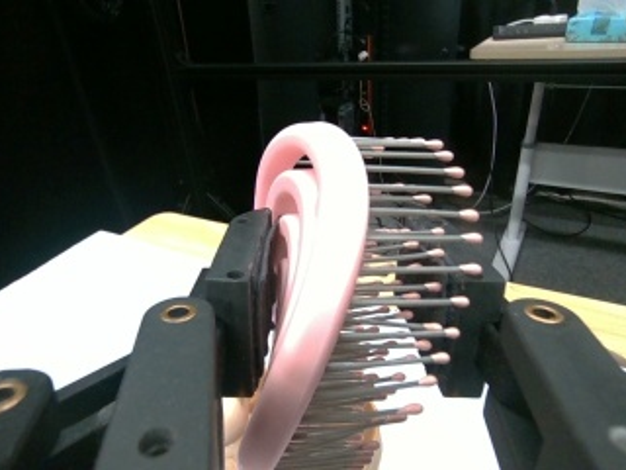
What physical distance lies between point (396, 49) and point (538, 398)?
5.762 ft

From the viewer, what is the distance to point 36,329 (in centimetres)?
37.8

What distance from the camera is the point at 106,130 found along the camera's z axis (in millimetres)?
1267

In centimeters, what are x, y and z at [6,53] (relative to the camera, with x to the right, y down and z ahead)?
(-73.7, -43.6, 99.7)

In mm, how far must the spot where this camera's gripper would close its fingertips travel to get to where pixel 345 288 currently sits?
41

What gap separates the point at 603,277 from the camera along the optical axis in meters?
1.431

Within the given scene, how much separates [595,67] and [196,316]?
98.3cm

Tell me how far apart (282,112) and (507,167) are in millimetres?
840

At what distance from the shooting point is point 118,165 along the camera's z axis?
4.357 feet

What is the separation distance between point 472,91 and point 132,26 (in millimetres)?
1133

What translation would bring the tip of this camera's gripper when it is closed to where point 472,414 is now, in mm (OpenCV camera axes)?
(96, 108, 161)

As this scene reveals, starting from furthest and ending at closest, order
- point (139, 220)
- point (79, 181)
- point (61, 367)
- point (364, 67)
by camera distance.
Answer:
point (139, 220)
point (79, 181)
point (364, 67)
point (61, 367)

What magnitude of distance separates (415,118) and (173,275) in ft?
4.755

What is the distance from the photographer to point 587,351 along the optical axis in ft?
0.207

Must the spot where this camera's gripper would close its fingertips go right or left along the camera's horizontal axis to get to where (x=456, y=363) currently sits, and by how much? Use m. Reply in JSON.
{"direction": "right", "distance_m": 0.021}

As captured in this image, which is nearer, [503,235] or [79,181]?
[79,181]

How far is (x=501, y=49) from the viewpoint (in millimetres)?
1027

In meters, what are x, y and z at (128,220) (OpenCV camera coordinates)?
(-0.620, -0.049, 1.409)

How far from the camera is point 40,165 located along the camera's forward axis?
111.7 centimetres

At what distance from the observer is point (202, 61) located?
4.424 ft

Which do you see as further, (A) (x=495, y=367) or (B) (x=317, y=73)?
(B) (x=317, y=73)

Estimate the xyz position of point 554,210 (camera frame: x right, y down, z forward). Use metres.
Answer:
(1.024, -0.104, 1.820)

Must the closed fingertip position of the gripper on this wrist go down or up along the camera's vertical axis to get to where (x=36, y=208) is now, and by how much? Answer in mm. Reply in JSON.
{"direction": "up", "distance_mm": 78}

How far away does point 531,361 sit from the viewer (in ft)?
0.205

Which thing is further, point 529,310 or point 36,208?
point 36,208

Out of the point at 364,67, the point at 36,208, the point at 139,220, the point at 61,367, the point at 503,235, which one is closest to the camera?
the point at 61,367

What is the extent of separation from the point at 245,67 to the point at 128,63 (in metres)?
0.399
